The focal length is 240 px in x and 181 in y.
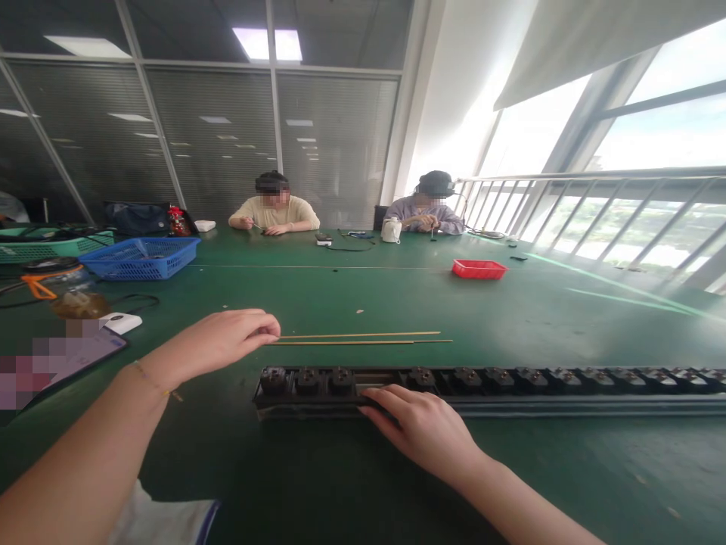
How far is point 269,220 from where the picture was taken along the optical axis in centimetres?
161.4

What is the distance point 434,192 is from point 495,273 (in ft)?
2.826

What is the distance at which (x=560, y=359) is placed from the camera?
1053mm

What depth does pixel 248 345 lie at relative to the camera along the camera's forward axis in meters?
0.232

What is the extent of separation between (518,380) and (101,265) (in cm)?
154.7

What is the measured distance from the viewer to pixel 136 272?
2.040ft

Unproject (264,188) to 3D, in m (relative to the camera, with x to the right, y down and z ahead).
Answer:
(-0.597, -0.667, 1.364)

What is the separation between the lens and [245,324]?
0.226m

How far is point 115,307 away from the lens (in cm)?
46.3

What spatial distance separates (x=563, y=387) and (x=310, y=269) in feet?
3.726

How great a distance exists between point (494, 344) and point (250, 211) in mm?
1679

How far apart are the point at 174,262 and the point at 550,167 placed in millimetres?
2363

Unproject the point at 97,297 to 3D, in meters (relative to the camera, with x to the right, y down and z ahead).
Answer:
(-0.553, 0.069, 0.420)

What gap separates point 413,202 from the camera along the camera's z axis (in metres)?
1.653

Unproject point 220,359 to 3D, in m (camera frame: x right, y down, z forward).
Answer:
(-0.131, 0.106, 0.199)

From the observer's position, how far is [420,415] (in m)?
0.239

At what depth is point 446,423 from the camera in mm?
243
